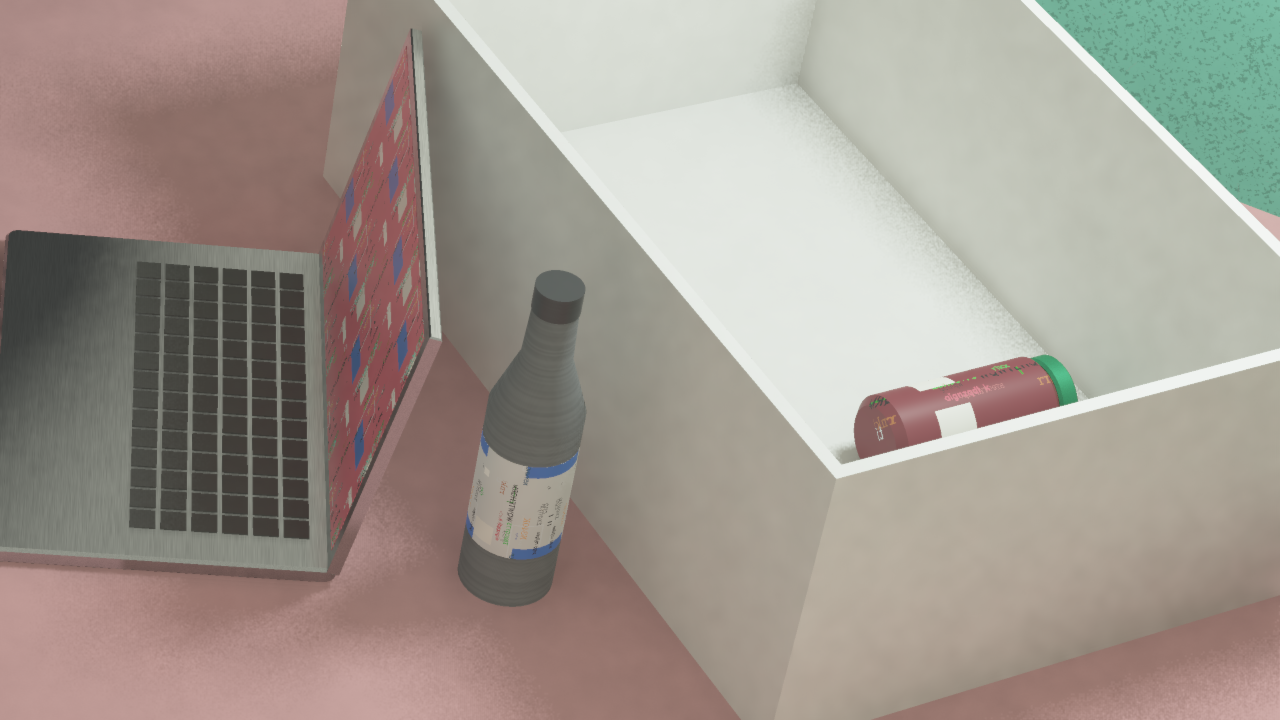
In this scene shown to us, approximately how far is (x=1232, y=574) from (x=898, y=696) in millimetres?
256

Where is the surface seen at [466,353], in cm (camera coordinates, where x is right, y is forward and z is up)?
(-11.5, 258.6, 0.4)

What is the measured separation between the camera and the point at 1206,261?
2519mm

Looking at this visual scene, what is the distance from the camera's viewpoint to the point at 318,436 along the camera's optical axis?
248.8 cm

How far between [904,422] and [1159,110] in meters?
0.793

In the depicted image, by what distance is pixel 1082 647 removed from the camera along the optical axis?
2.458 meters

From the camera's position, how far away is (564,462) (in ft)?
7.703

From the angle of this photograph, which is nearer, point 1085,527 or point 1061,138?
point 1085,527

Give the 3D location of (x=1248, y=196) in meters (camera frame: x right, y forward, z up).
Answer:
(0.505, 3.236, 0.136)

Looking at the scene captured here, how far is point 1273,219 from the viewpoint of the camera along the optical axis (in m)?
2.871

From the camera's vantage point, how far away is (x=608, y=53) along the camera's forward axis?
2778mm

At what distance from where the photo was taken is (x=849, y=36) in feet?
9.274

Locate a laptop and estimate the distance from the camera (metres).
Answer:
(221,378), 2.517 metres

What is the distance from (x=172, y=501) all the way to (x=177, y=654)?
12.3 centimetres

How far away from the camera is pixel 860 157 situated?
2.841 m

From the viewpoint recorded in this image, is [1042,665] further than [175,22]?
No

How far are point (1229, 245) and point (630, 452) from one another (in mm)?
412
